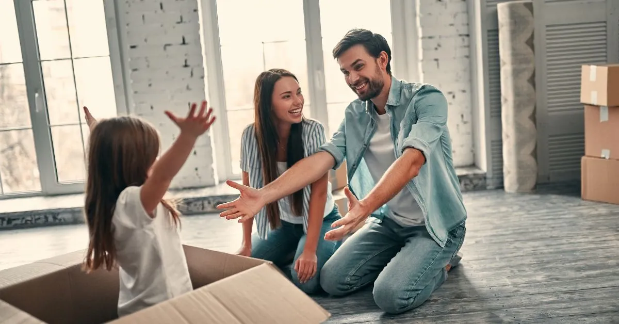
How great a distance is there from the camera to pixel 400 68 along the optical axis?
14.8 feet

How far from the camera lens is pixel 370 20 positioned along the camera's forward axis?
445 centimetres

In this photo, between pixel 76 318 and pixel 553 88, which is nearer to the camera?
pixel 76 318

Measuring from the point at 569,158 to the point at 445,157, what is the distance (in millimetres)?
2190

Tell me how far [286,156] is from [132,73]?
83.1 inches

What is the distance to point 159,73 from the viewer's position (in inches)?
168

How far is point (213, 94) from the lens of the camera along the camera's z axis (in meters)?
4.48

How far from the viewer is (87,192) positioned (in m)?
1.45

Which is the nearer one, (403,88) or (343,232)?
(343,232)

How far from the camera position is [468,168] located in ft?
14.4

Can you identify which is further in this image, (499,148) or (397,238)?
(499,148)

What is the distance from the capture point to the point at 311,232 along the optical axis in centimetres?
242

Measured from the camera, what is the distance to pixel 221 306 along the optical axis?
112 centimetres

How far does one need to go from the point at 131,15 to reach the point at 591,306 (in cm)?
342

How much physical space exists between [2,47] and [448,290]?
12.3ft

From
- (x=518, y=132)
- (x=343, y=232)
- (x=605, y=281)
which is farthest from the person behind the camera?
(x=518, y=132)

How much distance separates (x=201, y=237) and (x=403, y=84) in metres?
1.73

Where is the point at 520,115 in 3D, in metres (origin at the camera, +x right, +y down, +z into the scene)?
(1.38, -0.30, 3.94)

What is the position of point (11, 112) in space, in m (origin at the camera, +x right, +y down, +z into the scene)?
(-2.22, -0.37, 4.50)

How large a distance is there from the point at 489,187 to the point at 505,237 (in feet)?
3.89

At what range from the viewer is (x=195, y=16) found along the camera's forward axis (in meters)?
4.21

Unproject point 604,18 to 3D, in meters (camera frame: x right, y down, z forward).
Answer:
(1.98, -0.96, 4.05)

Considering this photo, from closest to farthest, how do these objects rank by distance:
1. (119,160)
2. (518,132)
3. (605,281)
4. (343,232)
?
(119,160) → (343,232) → (605,281) → (518,132)
